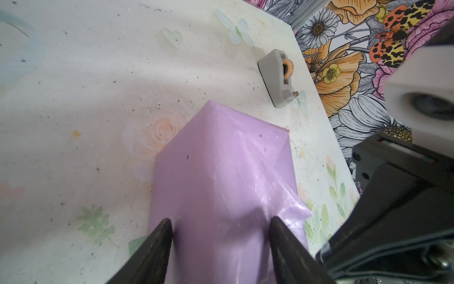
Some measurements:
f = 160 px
With respect to the fingers, the grey tape dispenser at [275, 76] is located on the right.
The grey tape dispenser at [275, 76] appears at a camera distance of 36.4 cm.
To point straight at the grey tape dispenser at [275, 76], the robot's hand shifts in its camera picture up.
